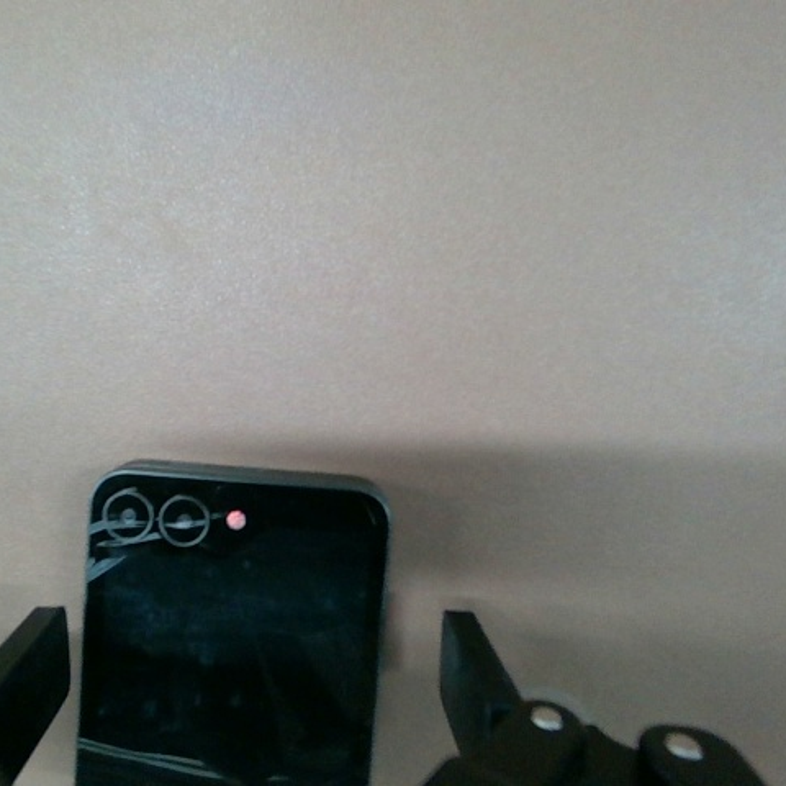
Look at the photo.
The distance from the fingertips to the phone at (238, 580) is 2.5 centimetres.
